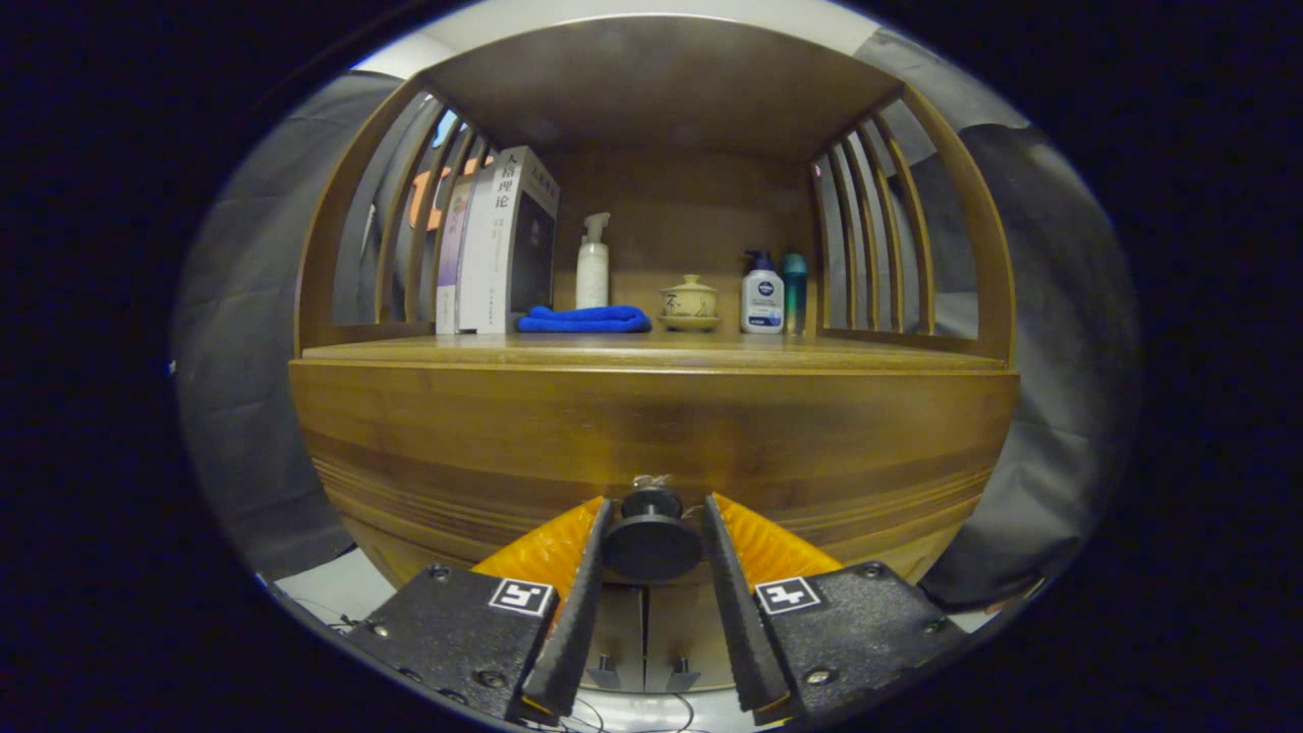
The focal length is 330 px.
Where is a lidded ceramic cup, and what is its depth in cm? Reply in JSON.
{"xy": [690, 301], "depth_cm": 45.6}
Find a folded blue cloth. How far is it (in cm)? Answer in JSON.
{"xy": [583, 320], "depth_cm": 38.6}
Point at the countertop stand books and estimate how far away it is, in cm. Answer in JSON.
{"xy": [499, 244], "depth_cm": 33.4}
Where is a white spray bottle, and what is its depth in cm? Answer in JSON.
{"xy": [592, 264], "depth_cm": 46.5}
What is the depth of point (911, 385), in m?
0.140
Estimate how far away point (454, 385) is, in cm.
14.5
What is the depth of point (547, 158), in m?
0.460
